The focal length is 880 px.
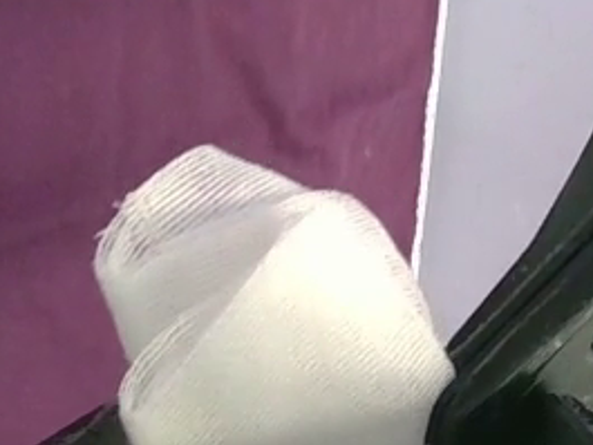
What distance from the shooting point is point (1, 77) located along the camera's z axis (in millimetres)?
259

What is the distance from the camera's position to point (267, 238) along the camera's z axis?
12.0 centimetres

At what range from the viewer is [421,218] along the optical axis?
77.4 cm

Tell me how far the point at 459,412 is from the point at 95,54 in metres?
0.20

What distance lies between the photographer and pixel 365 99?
1.840 ft

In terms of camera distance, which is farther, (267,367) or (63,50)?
(63,50)

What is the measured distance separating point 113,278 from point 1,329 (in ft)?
0.56

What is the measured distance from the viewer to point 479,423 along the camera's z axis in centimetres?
13.5

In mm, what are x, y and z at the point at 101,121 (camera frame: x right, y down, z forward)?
(-65, -34, 306)

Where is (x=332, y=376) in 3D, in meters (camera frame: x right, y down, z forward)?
(0.005, 0.023, 0.127)

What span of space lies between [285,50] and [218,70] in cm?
6.9

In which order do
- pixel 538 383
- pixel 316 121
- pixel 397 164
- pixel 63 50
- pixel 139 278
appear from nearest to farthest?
pixel 139 278
pixel 538 383
pixel 63 50
pixel 316 121
pixel 397 164

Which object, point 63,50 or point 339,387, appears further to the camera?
point 63,50

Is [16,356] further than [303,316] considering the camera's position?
Yes

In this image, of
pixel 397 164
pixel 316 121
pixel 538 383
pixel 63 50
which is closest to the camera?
pixel 538 383

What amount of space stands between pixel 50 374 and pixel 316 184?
0.23 metres

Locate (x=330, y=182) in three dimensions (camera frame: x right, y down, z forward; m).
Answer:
(0.021, -0.024, 0.525)

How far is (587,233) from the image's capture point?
0.498ft

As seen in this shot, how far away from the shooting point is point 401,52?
62.0cm

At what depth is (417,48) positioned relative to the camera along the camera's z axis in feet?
2.15

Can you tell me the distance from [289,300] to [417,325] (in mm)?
23

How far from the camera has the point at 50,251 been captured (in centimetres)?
29.1
